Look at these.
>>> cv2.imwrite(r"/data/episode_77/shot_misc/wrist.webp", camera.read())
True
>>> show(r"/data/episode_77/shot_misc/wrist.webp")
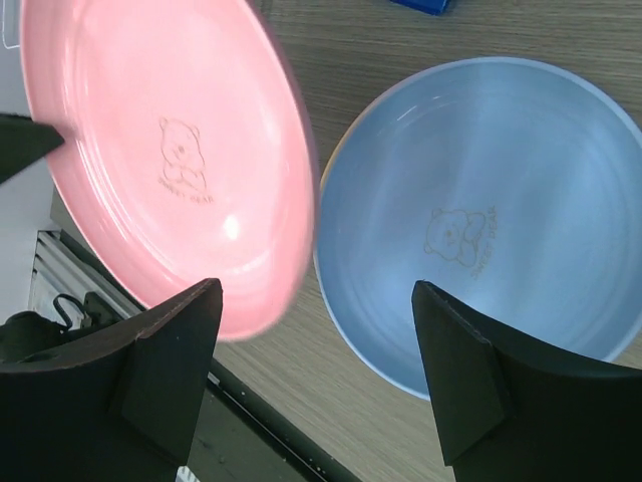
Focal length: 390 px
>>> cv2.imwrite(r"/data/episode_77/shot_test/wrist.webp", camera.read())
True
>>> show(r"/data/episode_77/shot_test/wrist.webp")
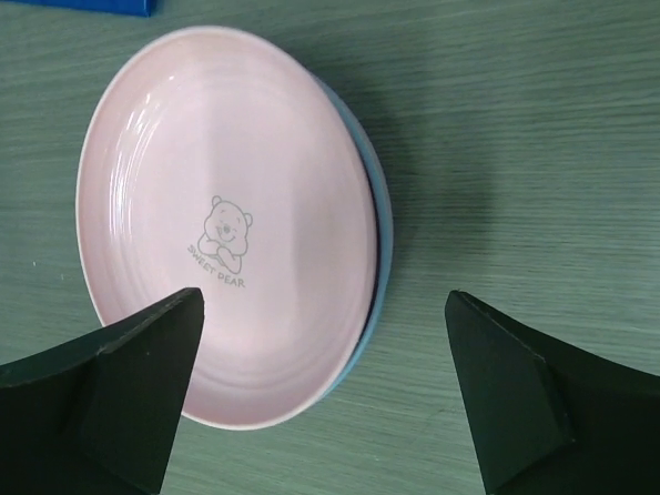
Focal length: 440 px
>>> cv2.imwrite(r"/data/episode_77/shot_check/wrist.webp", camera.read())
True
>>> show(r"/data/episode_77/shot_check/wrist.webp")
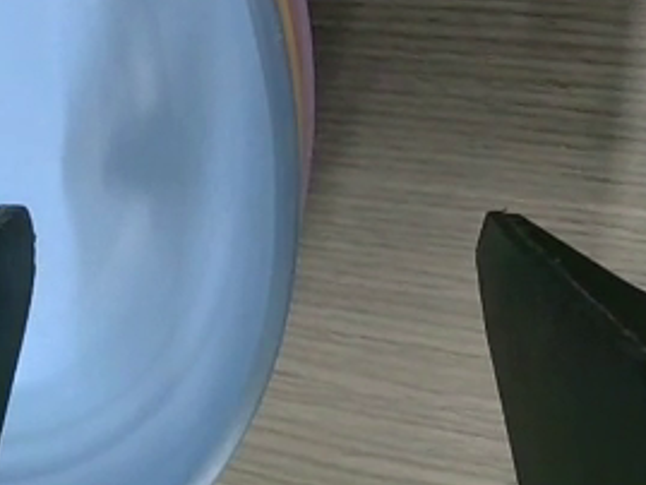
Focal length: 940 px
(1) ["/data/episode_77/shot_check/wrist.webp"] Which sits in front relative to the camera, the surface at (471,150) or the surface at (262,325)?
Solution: The surface at (262,325)
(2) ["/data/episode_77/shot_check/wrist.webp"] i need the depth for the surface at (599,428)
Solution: 10.3 cm
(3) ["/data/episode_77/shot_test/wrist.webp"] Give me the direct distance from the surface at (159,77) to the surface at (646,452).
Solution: 24.2 cm
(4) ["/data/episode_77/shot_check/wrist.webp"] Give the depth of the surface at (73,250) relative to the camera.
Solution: 17.1 cm
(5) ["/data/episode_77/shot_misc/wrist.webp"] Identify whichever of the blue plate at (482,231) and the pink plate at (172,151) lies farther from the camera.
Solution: The blue plate
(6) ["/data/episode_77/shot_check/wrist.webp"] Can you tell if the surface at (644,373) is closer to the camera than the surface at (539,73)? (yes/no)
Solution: Yes
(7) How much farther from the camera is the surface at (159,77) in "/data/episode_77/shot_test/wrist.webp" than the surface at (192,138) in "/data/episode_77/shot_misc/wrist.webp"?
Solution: 3.0 cm
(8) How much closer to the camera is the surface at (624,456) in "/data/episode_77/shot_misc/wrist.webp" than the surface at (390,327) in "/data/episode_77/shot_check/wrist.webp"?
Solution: 14.6 cm
